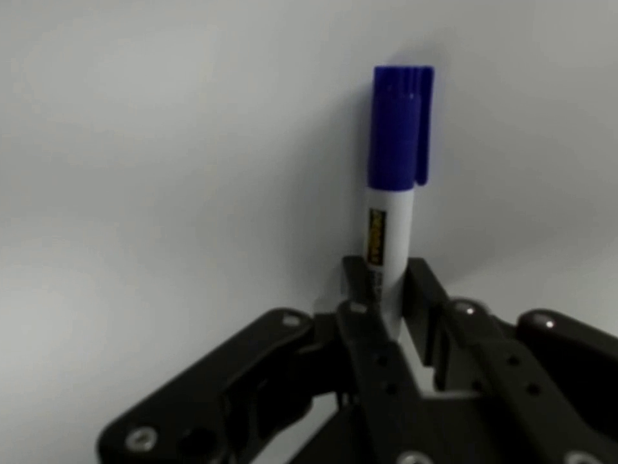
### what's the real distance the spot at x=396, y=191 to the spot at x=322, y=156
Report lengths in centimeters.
About 3.2 centimetres

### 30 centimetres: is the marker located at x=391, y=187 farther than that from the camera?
Nope

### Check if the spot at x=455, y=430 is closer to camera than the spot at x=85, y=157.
Yep

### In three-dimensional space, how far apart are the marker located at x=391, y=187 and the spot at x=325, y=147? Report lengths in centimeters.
About 3.1 centimetres

